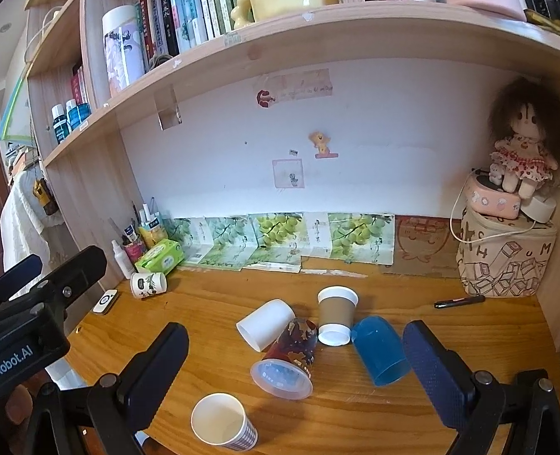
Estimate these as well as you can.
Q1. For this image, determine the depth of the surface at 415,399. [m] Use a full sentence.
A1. The surface at 415,399 has a depth from the camera of 0.265 meters.

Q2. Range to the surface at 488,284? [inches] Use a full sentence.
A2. The camera sees the surface at 488,284 at a depth of 14.3 inches.

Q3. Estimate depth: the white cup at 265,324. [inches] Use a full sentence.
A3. From the viewpoint of this photo, the white cup at 265,324 is 15.9 inches away.

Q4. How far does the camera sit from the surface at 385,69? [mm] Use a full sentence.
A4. From the viewpoint of this photo, the surface at 385,69 is 388 millimeters away.

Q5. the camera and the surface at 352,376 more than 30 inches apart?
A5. no

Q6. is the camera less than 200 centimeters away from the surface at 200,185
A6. yes

